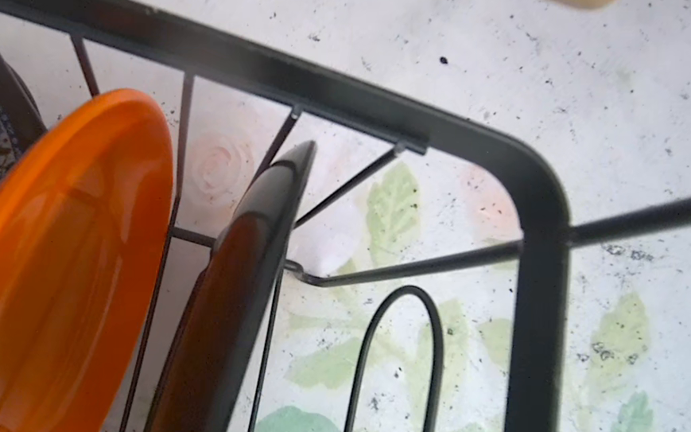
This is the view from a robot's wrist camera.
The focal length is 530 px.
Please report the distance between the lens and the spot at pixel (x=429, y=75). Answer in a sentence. The range from the camera to the spot at pixel (x=429, y=75) is 308 mm.
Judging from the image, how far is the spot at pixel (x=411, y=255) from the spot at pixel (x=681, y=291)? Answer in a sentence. Taking depth into account, the spot at pixel (x=411, y=255) and the spot at pixel (x=681, y=291) are 155 mm apart.
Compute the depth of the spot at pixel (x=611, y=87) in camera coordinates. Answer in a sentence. The spot at pixel (x=611, y=87) sits 345 mm from the camera.
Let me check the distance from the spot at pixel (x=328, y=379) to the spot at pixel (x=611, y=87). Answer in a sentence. The spot at pixel (x=328, y=379) and the spot at pixel (x=611, y=87) are 226 mm apart.
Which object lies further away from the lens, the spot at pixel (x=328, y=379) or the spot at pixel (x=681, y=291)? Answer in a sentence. Comparing how far the spot at pixel (x=328, y=379) and the spot at pixel (x=681, y=291) are from the camera, the farther is the spot at pixel (x=681, y=291).
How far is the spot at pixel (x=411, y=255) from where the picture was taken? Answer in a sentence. From the viewpoint of this photo, the spot at pixel (x=411, y=255) is 287 mm away.
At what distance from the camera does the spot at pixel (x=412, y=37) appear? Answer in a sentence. From the viewpoint of this photo, the spot at pixel (x=412, y=37) is 309 mm away.
